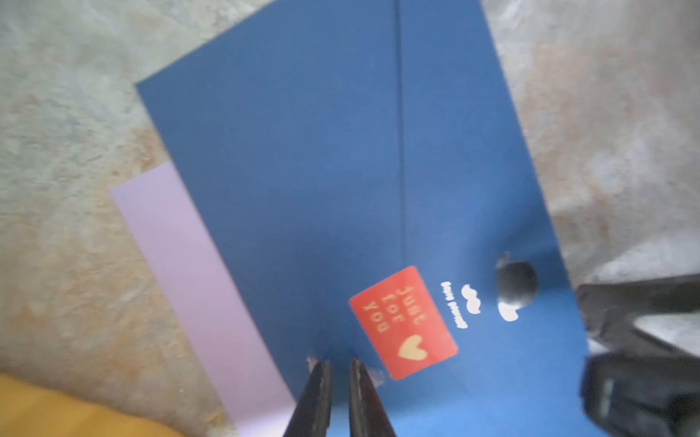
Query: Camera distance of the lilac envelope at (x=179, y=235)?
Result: 8.6 cm
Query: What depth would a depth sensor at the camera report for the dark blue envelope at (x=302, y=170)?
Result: 8.8 cm
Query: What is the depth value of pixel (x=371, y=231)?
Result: 9.0 cm
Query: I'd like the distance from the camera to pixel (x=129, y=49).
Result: 8.0 cm
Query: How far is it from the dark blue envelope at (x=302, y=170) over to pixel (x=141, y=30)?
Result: 6.6 cm
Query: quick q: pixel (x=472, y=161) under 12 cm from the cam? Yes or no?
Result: yes
